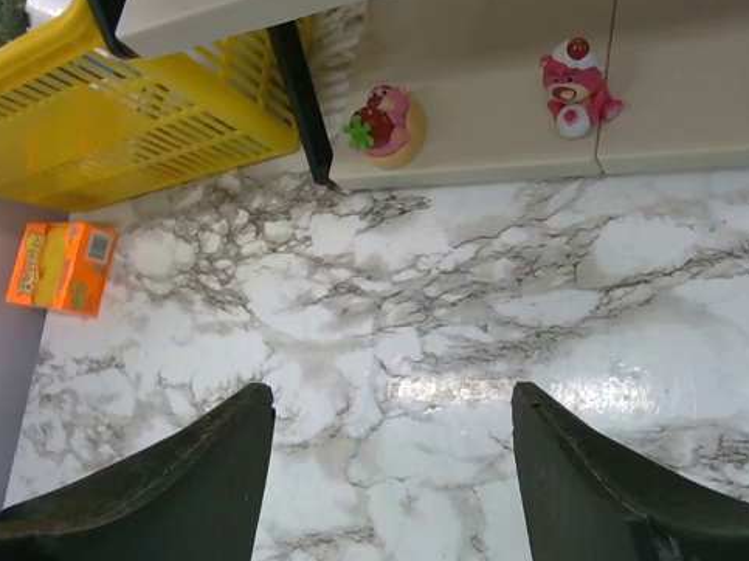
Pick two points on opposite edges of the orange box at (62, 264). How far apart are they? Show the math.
Actual span ≈ 10.0 cm
Opposite edges: (51, 307), (73, 223)
Apparent span = √((73 - 51)² + (307 - 223)²) = 87 px
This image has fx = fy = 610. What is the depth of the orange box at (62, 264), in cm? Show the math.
Distance from the camera = focal length · actual span / apparent span = 610 · 10.0 / 87 = 70.1 cm
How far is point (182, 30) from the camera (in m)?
0.34
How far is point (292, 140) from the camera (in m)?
0.58
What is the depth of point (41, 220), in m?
0.79
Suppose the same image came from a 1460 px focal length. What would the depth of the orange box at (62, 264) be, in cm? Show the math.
Distance from the camera = focal length · actual span / apparent span = 1460 · 10.0 / 87 = 167.8 cm
